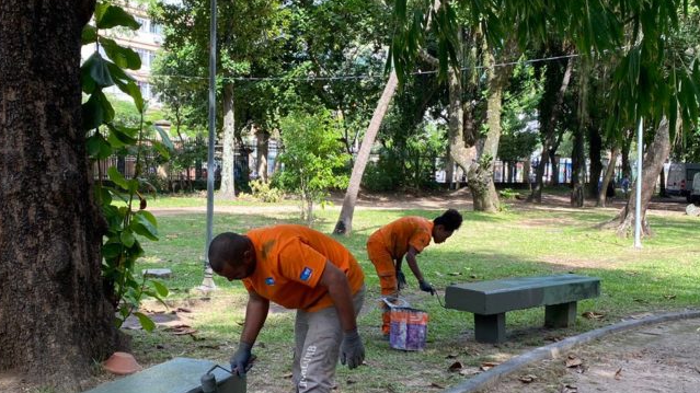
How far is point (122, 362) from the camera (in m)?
5.746
